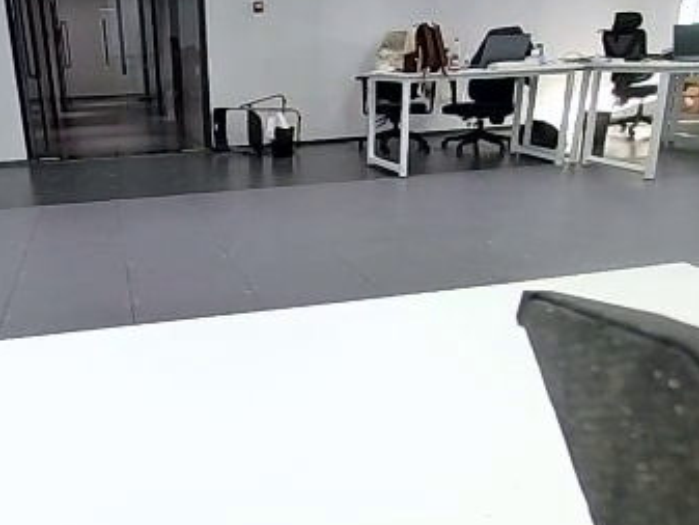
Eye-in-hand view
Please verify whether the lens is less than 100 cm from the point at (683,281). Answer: Yes.
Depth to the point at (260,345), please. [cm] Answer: Approx. 42.0 cm.
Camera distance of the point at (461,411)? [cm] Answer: Approx. 35.4 cm.
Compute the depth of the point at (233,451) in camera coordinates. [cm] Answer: Approx. 30.6 cm.
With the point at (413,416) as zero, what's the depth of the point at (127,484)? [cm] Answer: Approx. -7.3 cm.
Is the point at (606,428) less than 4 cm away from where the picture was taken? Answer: No.
